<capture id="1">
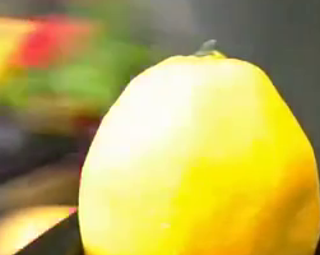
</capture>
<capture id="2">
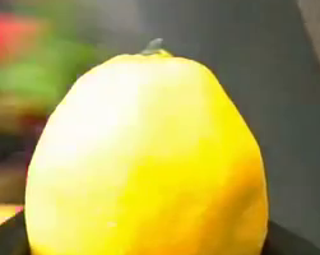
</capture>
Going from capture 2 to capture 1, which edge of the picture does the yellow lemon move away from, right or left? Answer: Left
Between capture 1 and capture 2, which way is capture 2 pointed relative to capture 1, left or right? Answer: Right
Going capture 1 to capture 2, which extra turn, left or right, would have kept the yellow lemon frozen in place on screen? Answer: Left
